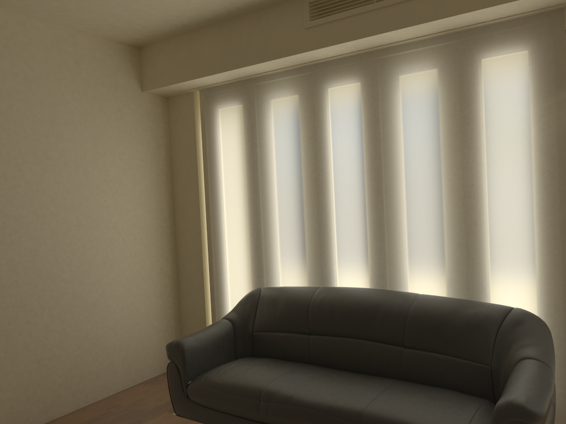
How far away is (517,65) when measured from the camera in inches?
117

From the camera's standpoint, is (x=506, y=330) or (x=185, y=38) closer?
(x=506, y=330)

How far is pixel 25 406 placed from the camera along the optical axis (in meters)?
3.51

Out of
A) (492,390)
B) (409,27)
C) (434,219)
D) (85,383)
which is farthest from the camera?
(85,383)

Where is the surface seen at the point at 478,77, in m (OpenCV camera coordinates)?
(1.24, -0.85, 3.09)

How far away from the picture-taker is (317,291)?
3.52 meters

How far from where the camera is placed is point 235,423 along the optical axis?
302 centimetres

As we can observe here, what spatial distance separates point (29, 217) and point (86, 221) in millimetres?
466

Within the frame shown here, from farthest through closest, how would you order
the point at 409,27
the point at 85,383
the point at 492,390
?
the point at 85,383
the point at 409,27
the point at 492,390

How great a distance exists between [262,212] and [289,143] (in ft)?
2.04

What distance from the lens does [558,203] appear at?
2884 millimetres

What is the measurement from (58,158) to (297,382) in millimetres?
2455

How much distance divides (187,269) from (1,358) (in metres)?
1.71

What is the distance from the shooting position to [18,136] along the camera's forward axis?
351 cm

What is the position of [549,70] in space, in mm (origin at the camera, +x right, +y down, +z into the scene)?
(1561, -828, 2875)

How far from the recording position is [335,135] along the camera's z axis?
3685mm

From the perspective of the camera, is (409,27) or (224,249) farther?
(224,249)

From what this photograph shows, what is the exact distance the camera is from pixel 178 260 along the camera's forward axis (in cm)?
473

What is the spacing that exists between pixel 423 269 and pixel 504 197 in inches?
28.0

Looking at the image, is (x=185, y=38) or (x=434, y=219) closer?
(x=434, y=219)

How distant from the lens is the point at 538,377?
7.83 ft

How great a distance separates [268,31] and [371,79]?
0.85m

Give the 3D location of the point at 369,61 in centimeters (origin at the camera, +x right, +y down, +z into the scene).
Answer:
(62, -108, 350)
